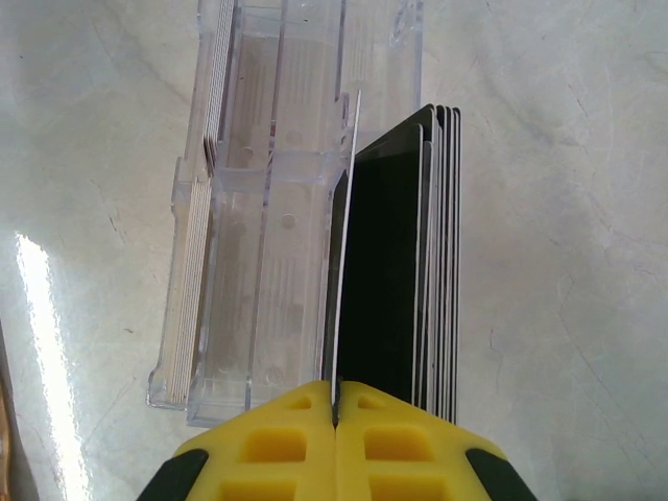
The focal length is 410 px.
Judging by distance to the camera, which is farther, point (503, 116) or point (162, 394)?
point (503, 116)

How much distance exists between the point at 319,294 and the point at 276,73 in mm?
126

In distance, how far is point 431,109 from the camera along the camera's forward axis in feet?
0.329

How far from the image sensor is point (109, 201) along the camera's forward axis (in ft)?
0.710

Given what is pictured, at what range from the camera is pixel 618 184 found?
22.1 cm

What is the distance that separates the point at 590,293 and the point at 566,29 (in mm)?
152

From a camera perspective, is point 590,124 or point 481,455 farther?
point 590,124

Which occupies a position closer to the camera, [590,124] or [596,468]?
[596,468]

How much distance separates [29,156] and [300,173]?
147 mm

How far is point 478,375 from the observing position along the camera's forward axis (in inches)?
8.08

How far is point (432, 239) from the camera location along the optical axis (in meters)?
0.097

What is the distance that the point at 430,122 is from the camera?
0.328ft

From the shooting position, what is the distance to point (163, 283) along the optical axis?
0.210 meters

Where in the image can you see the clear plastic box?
[272,261]

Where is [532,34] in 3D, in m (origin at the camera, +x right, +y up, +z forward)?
(0.118, 0.125, 0.234)

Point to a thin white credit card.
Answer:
(344,240)

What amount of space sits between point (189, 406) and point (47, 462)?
73 mm

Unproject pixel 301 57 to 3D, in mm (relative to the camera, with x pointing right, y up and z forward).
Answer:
(-16, 109, 230)

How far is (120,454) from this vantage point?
0.198 metres
